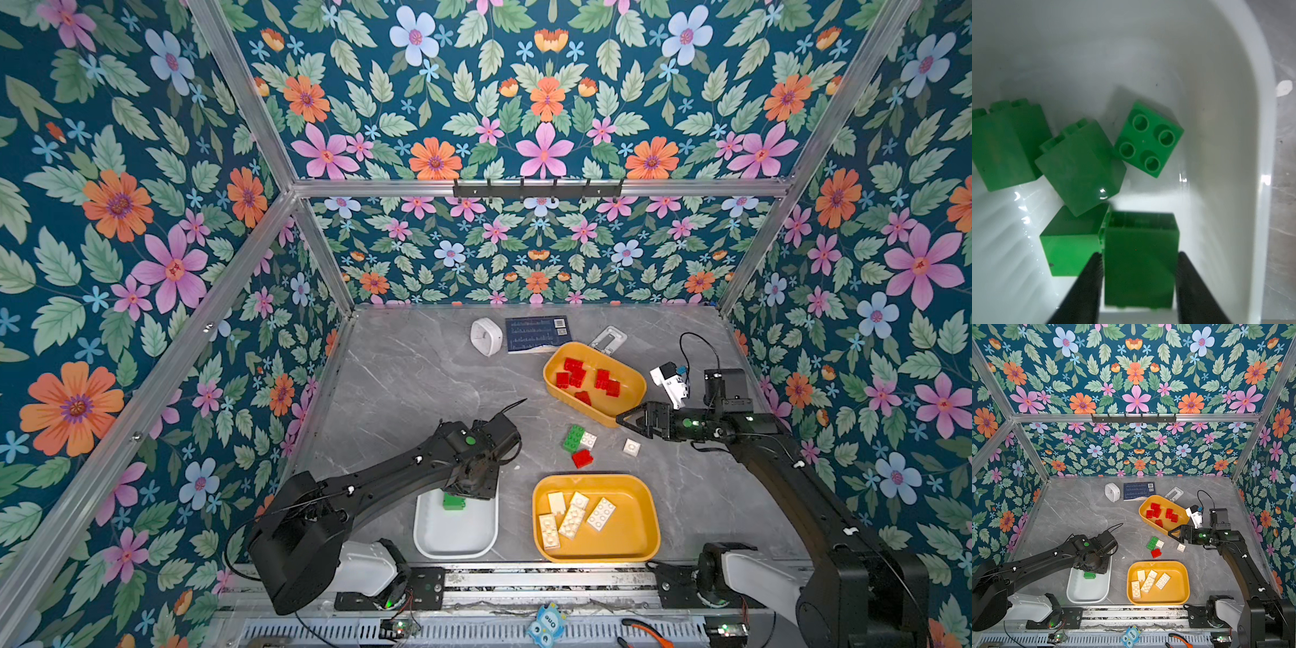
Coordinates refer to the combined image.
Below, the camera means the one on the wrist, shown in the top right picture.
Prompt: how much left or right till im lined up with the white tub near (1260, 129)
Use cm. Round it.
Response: right 4

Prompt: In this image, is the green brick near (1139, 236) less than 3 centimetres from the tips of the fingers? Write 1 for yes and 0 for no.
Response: 1

